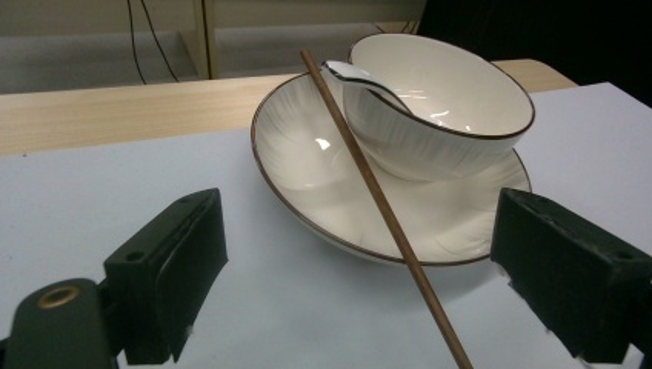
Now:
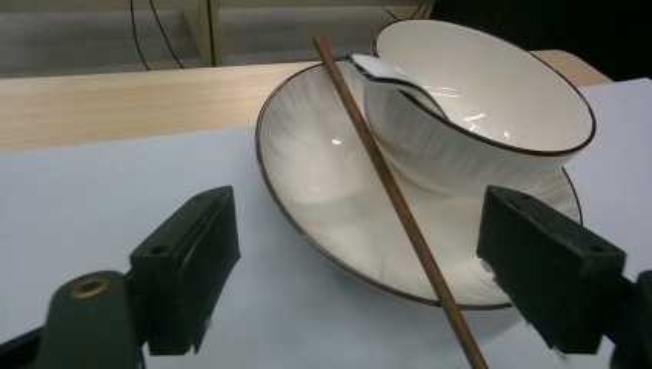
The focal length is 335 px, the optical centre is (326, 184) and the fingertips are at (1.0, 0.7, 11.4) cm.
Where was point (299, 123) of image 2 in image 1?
[289, 124]
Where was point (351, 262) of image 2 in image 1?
[335, 234]
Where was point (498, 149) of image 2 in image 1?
[450, 135]
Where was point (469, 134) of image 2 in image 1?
[426, 123]
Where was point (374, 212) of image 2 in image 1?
[354, 196]
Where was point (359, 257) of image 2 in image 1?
[341, 231]
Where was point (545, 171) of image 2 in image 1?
[493, 153]
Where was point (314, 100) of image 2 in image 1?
[302, 104]
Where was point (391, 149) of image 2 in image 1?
[366, 142]
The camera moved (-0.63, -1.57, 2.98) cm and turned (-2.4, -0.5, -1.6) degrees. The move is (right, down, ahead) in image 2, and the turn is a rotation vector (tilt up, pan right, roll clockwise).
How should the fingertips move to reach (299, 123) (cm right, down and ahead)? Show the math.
Same point in image 1: (289, 124)
Lens distortion: small
Corrected for the turn = (289, 124) rotated by (2.4, 0.5, 1.6) degrees = (294, 108)
Parallax in y = 108 - 123 = -15 px
Pixels from centre = 108 - 184 = -76 px
Depth = (focal length × move down - pixels from centre × move ahead) / parallax = (335 × (-1.57) - (-76) × 2.98) / (-15) = (-525.95 - (-226.48)) / (-15) = -299.47 / (-15) = 20.0 cm
Right of the camera = (x - centre x) × depth / focal length = (299 - 326) × 20.0 / 335 = -1.6 cm
Down from the camera = (y - centre y) × depth / focal length = (123 - 184) × 20.0 / 335 = -3.6 cm
From the fingertips = (right, down, depth) - fingertips = (-1.6, -3.6, 20.0) - (1.0, 0.7, 11.4) = (-2.6, -4.3, 8.6) cm
Between the fingers? no
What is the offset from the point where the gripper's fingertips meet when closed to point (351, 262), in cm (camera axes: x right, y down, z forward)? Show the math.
Same point in image 1: (335, 234)
Lens distortion: small
Corrected for the turn = (335, 234) rotated by (2.4, 0.5, 1.6) degrees = (337, 220)
Parallax in y = 220 - 262 = -42 px
Pixels from centre = 220 - 184 = 36 px
Depth = (focal length × move down - pixels from centre × move ahead) / parallax = (335 × (-1.57) - 36 × 2.98) / (-42) = (-525.95 - 107.28) / (-42) = -633.23 / (-42) = 15.1 cm
Right of the camera = (x - centre x) × depth / focal length = (351 - 326) × 15.1 / 335 = 1.1 cm
Down from the camera = (y - centre y) × depth / focal length = (262 - 184) × 15.1 / 335 = 3.5 cm
From the fingertips = (right, down, depth) - fingertips = (1.1, 3.5, 15.1) - (1.0, 0.7, 11.4) = (0.1, 2.8, 3.7) cm
Between the fingers? no
